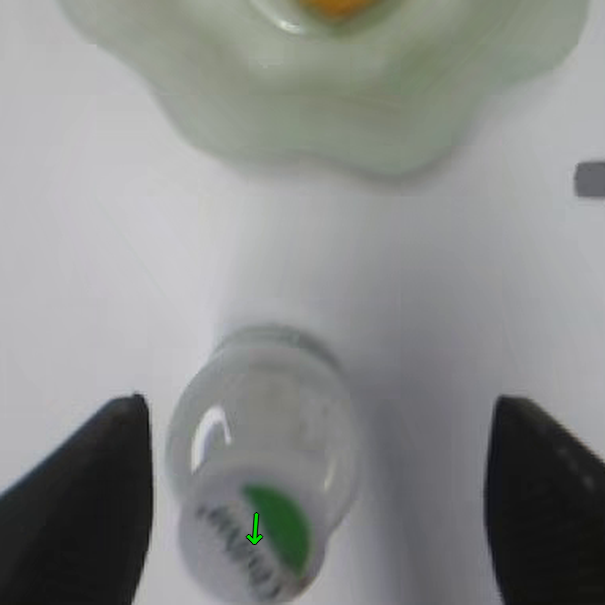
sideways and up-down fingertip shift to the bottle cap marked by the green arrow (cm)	left by 1 and down by 4
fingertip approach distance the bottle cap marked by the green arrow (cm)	3
